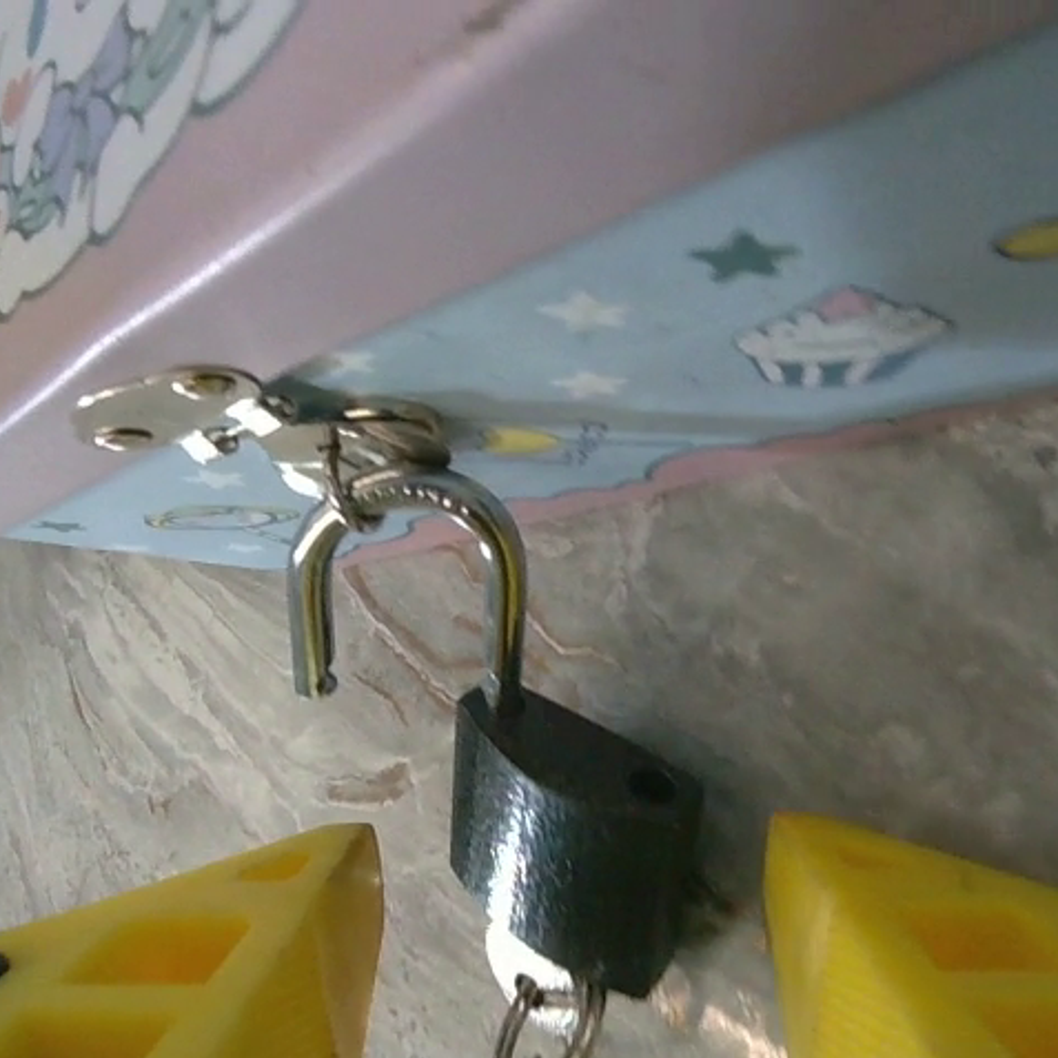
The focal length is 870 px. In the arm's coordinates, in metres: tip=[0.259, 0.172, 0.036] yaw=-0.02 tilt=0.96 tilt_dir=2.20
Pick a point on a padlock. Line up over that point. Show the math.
Padlock: at (573, 839)
Going straight down, the gripper lands at: (577, 860)
Error right in the picture ~ 0.000 m
Error up in the picture ~ 0.003 m
Picture right, in the arm's axes = (cos(yaw), sin(yaw)) = (cos(-0.02), sin(-0.02)) = (1.000, -0.020)
Picture up, in the arm's axes = (-sin(yaw), cos(yaw)) = (0.020, 1.000)
Move = error right * picture right + error up * picture up = 0.000 * (1.000, -0.020) + 0.003 * (0.020, 1.000) = (0.000, 0.003) m
Target = tip + move = (0.259, 0.172) + (0.000, 0.003) = (0.259, 0.175) m
Distance to move = sqrt(0.000**2 + 0.003**2) = 0.003 m
Lined up before the move (within 0.02 m)? 0.003 < 0.02, so yes
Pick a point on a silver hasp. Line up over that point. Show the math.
Silver hasp: at (187, 409)
Going straight down, the gripper lands at: (577, 860)
Error right in the picture ~ -0.013 m
Error up in the picture ~ 0.044 m
Picture right, in the arm's axes = (cos(yaw), sin(yaw)) = (cos(-0.02), sin(-0.02)) = (1.000, -0.020)
Picture up, in the arm's axes = (-sin(yaw), cos(yaw)) = (0.020, 1.000)
Move = error right * picture right + error up * picture up = -0.013 * (1.000, -0.020) + 0.044 * (0.020, 1.000) = (-0.012, 0.044) m
Target = tip + move = (0.259, 0.172) + (-0.012, 0.044) = (0.247, 0.216) m
Distance to move = sqrt((-0.012)**2 + 0.044**2) = 0.046 m
Lined up before the move (within 0.02 m)? 0.046 >= 0.02, so no
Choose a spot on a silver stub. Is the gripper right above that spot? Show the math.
Silver stub: at (517, 965)
Going straight down, the gripper lands at: (577, 860)
Error right in the picture ~ -0.019 m
Error up in the picture ~ -0.014 m
Picture right, in the arm's axes = (cos(yaw), sin(yaw)) = (cos(-0.02), sin(-0.02)) = (1.000, -0.020)
Picture up, in the arm's axes = (-sin(yaw), cos(yaw)) = (0.020, 1.000)
Move = error right * picture right + error up * picture up = -0.019 * (1.000, -0.020) + (-0.014) * (0.020, 1.000) = (-0.019, -0.014) m
Target = tip + move = (0.259, 0.172) + (-0.019, -0.014) = (0.240, 0.158) m
Distance to move = sqrt((-0.019)**2 + (-0.014)**2) = 0.024 m
Lined up (within 0.02 m)? 0.024 >= 0.02, so no
